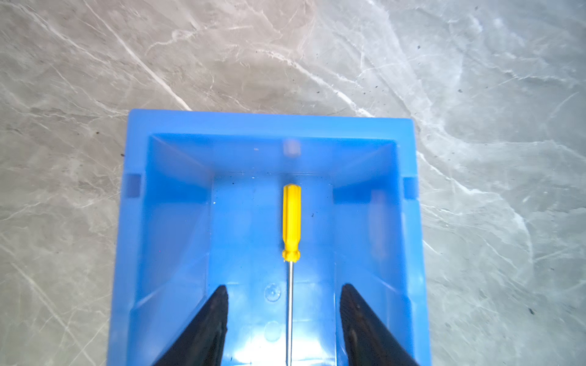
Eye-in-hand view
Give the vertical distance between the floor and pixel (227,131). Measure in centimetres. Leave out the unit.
11.1
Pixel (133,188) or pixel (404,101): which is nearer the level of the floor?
pixel (404,101)
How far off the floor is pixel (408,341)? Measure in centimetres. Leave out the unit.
10.9
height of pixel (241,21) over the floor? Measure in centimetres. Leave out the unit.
0.0
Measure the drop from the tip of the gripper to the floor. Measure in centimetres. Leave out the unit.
11.8
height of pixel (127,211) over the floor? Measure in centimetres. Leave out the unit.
11.1
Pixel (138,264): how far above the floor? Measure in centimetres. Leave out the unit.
11.0
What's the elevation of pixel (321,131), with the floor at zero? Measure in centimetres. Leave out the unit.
11.2
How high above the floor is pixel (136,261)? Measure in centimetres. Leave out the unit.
11.1
